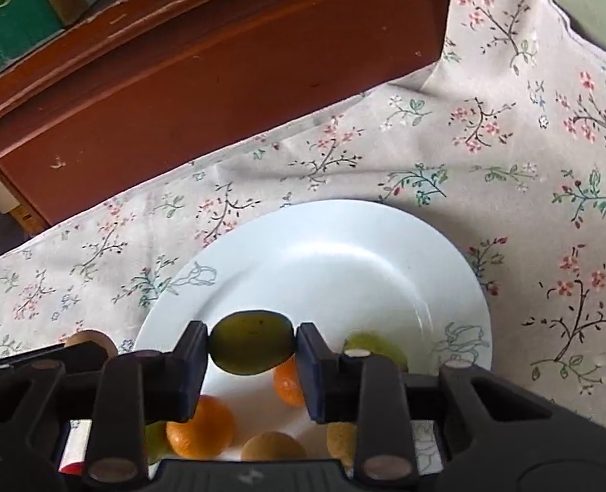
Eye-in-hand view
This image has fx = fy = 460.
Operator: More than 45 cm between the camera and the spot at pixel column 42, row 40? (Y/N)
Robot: N.
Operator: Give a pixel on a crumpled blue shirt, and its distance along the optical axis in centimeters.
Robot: Not in frame.
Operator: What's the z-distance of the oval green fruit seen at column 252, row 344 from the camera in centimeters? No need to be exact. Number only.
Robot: 14
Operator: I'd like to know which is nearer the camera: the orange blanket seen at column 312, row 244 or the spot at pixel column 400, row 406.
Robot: Not found.
